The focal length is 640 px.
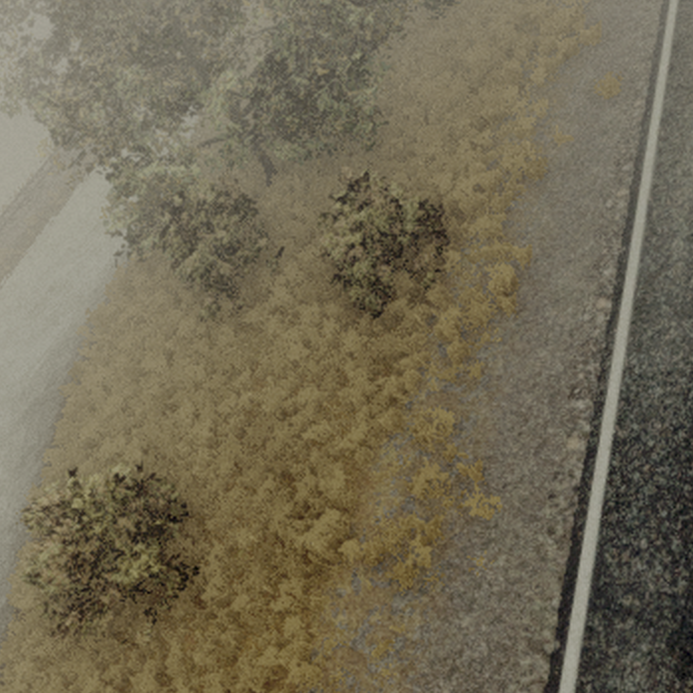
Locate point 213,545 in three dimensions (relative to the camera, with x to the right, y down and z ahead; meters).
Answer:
(-2.74, 4.07, 12.40)

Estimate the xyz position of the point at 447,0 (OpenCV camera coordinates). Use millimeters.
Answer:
(2562, -9494, 19356)

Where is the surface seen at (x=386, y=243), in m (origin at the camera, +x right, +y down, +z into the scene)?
(0.71, -2.14, 14.10)

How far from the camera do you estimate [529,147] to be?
16.1 m

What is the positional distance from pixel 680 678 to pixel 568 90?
1389 cm

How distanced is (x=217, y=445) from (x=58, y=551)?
5.13 m

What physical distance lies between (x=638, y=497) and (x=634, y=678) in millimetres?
2444

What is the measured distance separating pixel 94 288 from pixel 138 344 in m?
6.45

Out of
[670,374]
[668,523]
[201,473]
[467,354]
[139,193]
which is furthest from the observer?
[139,193]

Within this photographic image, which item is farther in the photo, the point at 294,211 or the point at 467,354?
the point at 294,211

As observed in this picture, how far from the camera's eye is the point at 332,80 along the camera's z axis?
18700mm

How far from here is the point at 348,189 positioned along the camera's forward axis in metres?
14.3

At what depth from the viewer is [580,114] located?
1644 centimetres

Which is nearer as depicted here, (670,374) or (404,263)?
(670,374)

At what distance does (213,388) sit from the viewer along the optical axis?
1524 centimetres

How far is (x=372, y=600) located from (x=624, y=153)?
10.6 m

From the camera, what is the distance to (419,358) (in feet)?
43.0

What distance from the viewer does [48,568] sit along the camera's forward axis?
34.6 ft

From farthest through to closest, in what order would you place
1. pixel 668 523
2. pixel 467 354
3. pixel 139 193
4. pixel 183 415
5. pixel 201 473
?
1. pixel 139 193
2. pixel 183 415
3. pixel 201 473
4. pixel 467 354
5. pixel 668 523

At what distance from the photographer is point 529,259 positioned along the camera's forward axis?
13.9 m

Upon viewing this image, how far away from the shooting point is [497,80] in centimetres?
1903
